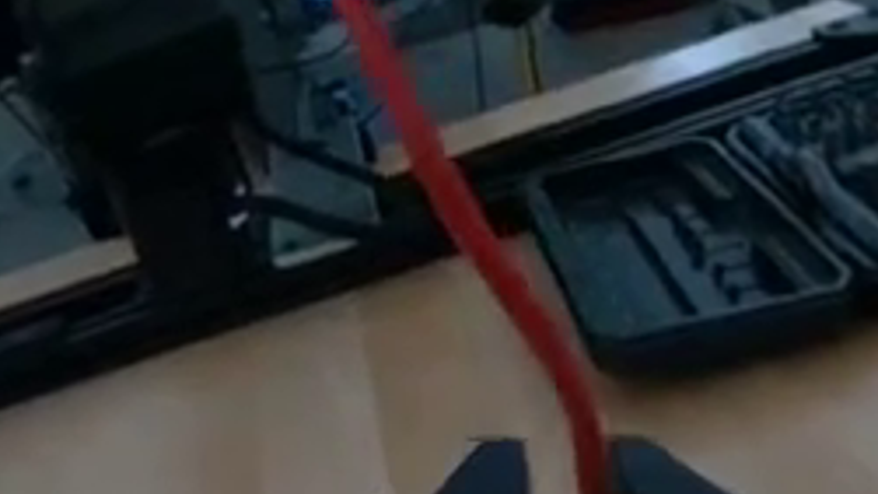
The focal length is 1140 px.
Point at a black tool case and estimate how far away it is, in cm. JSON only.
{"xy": [704, 285], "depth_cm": 39.7}
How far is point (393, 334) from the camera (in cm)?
46.0
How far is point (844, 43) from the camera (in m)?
0.553
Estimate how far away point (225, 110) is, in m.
0.480
